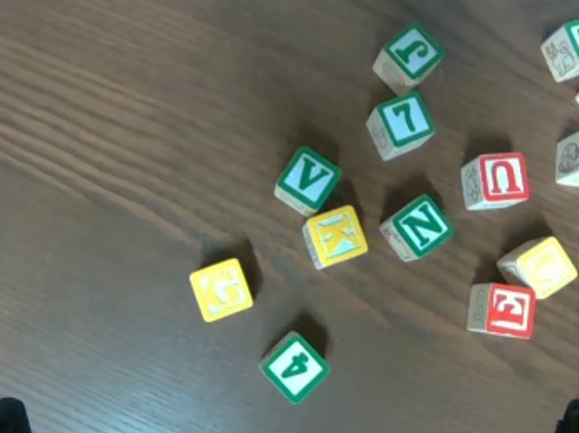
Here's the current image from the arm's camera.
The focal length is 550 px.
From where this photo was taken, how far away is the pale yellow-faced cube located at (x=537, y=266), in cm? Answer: The depth is 33.5 cm.
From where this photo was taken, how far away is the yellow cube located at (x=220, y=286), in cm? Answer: The depth is 31.9 cm.
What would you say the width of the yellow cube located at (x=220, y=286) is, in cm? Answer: My estimate is 3.0 cm.
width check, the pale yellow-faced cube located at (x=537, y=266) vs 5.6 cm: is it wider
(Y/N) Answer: N
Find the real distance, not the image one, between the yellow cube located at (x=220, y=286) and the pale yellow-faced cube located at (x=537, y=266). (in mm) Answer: Around 194 mm.
